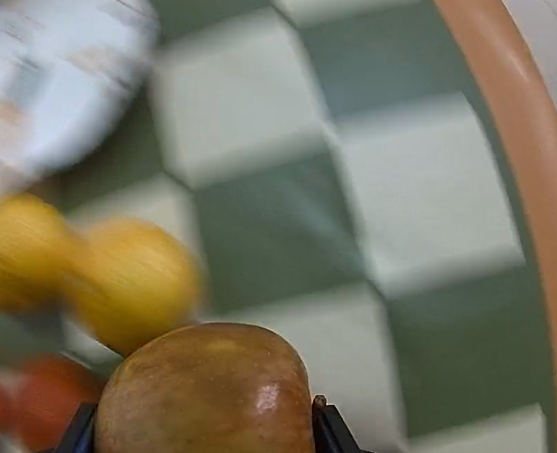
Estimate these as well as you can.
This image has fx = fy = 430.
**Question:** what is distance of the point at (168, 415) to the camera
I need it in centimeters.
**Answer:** 7.7 centimeters

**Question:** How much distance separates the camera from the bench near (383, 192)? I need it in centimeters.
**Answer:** 19.9 centimeters

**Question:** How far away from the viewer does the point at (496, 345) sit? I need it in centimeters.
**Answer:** 18.0 centimeters

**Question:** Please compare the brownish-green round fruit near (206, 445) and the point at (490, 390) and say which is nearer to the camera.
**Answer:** the brownish-green round fruit near (206, 445)

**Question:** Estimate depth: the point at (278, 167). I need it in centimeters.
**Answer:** 20.9 centimeters

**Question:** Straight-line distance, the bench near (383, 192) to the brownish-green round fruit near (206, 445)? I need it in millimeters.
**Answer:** 151 millimeters

